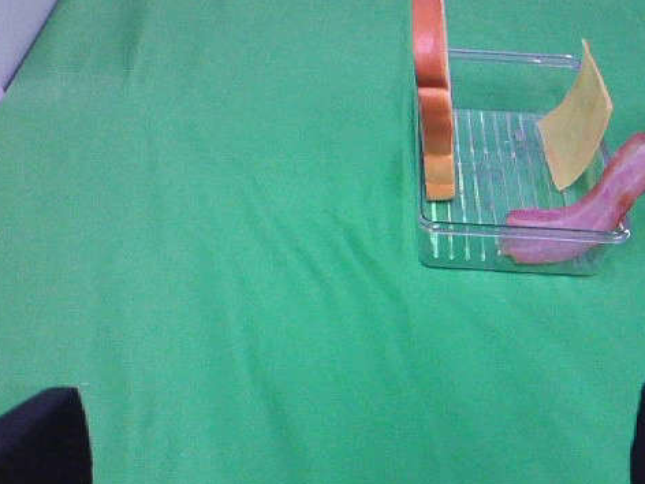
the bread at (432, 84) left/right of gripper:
Right
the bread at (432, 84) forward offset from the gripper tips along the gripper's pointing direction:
0.334m
